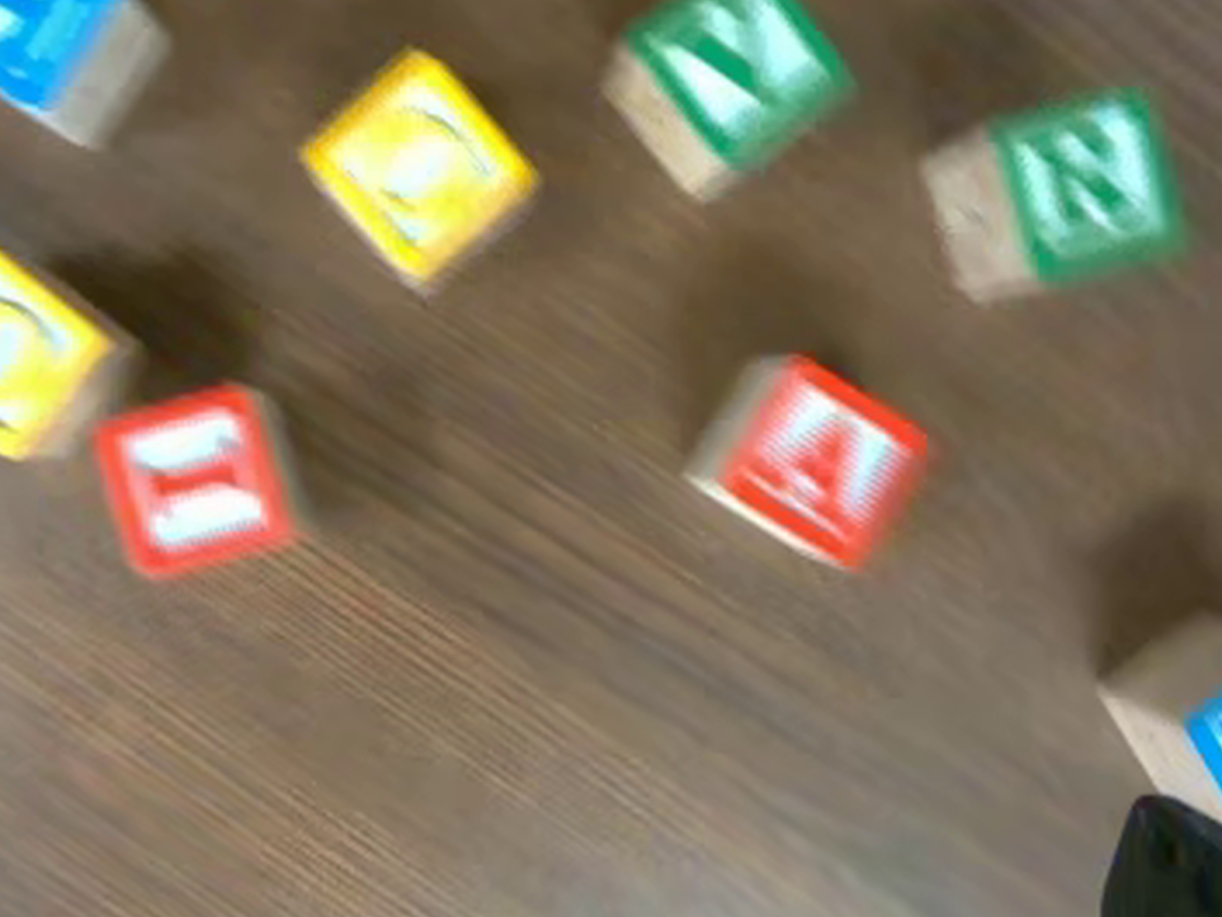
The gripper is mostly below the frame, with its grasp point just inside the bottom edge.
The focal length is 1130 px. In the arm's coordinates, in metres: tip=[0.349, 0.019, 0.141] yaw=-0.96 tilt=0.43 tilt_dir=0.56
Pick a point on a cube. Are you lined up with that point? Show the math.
Cube: pixel (22, 8)
Spot straight below the gripper: (466, 627)
Offset right in the picture ≈ -0.084 m
Offset up in the picture ≈ 0.120 m
Picture right, in the arm's axes = (cos(yaw), sin(yaw)) = (cos(-0.96), sin(-0.96)) = (0.574, -0.819)
Picture up, in the arm's axes = (-sin(yaw), cos(yaw)) = (0.819, 0.574)
Move = offset right × picture right + offset up × picture up = -0.084 × (0.574, -0.819) + 0.120 × (0.819, 0.574) = (0.050, 0.138) m
Target = tip + move = (0.349, 0.019) + (0.050, 0.138) = (0.399, 0.157) m
Length of the move = √(0.050² + 0.138²) = 0.147 m
Lined up (within 0.02 m)? 0.147 ≥ 0.02, so no
